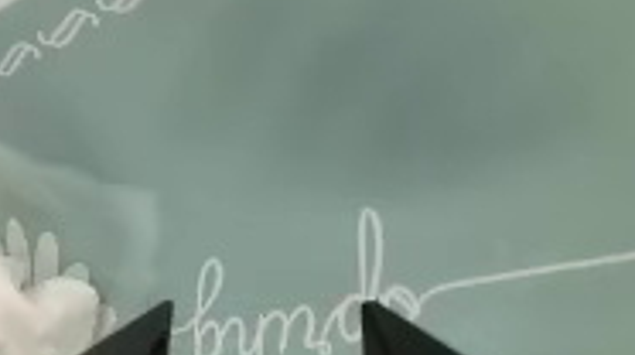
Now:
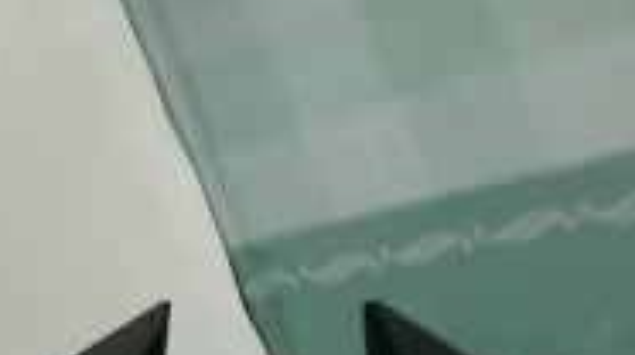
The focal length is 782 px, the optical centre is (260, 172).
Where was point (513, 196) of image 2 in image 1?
out of view
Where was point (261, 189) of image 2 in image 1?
out of view
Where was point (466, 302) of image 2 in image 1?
out of view
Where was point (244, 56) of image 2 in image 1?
out of view
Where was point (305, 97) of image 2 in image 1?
out of view
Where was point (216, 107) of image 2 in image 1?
out of view
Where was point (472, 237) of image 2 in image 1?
out of view
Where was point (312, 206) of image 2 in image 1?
out of view
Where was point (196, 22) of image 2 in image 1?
out of view
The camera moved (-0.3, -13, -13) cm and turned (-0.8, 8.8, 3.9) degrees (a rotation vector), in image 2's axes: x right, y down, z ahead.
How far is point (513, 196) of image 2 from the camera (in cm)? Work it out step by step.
Same point in image 1: out of view, so can't triangulate
Depth by eye ~ 27.7 cm
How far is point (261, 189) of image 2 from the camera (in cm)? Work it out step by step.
Same point in image 1: out of view, so can't triangulate
Depth by eye ~ 32.1 cm
